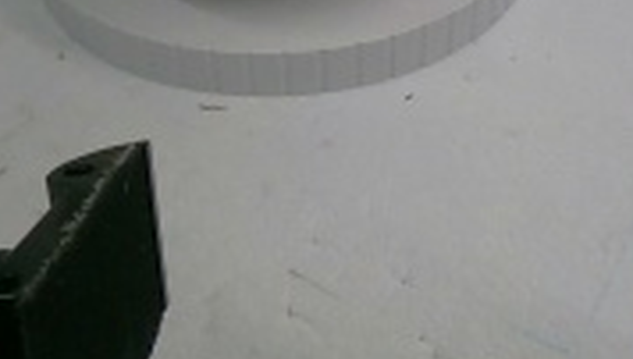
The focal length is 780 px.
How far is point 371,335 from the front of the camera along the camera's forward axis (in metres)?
0.167

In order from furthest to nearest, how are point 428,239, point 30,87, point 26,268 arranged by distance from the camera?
point 30,87, point 428,239, point 26,268

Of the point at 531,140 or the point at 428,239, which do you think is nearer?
the point at 428,239

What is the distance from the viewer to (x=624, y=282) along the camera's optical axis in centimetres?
17.3

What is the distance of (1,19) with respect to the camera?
0.249 metres

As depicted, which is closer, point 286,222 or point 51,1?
point 286,222

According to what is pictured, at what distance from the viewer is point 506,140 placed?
20.5cm

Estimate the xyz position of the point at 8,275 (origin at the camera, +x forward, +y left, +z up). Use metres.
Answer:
(0.078, 0.031, -0.010)

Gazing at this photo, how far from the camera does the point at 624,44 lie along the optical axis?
0.230 metres

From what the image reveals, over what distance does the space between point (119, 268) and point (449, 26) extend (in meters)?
0.153

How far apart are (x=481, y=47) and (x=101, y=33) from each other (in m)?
0.111

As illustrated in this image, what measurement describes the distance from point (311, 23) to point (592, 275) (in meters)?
0.103

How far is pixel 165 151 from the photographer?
0.207 metres

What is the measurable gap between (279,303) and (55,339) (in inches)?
3.81

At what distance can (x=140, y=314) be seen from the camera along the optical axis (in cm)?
10.5

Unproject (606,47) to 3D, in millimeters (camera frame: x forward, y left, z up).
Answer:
(229, -86, 39)

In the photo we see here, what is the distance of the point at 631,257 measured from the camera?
0.584 ft

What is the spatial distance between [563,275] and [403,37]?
82 mm

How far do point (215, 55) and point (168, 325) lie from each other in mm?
80

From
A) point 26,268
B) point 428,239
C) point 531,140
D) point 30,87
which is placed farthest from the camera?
point 30,87

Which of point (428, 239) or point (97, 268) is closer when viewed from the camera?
point (97, 268)

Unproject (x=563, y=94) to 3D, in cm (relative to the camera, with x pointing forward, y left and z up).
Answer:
(21.6, -7.0, 2.4)

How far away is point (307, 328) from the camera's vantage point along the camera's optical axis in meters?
0.168
